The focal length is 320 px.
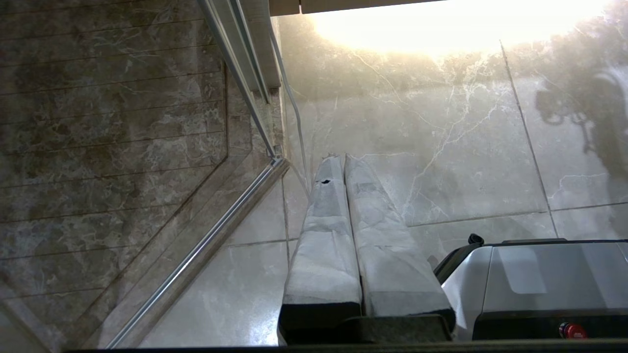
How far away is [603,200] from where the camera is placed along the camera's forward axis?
675 mm

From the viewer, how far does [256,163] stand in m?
0.663

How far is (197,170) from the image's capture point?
0.670 m

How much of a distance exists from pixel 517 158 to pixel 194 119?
2.349ft

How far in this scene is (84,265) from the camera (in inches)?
24.38

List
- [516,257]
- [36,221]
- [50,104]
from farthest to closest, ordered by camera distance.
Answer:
[50,104]
[36,221]
[516,257]

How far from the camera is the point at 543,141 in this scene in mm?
704

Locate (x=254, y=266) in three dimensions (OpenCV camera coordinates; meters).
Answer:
(-0.118, 0.173, 0.637)

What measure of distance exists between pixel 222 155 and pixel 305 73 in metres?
0.271

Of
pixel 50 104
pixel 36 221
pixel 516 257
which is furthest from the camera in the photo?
pixel 50 104

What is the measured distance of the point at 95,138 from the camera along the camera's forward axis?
687 mm

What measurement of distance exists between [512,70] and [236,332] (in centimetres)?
84.0

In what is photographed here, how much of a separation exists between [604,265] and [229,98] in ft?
2.341

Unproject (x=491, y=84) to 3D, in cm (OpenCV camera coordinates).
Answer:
(41.6, -22.4, 73.6)

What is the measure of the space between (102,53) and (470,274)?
0.886 meters

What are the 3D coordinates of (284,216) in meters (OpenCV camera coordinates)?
(-0.059, 0.075, 0.663)

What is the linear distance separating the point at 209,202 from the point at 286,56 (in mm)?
386

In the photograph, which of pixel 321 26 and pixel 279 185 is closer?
pixel 279 185

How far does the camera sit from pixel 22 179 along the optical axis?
662mm

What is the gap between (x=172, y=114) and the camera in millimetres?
705

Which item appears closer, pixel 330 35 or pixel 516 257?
pixel 516 257

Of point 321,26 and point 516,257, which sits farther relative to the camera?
point 321,26

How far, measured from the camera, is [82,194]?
0.652m
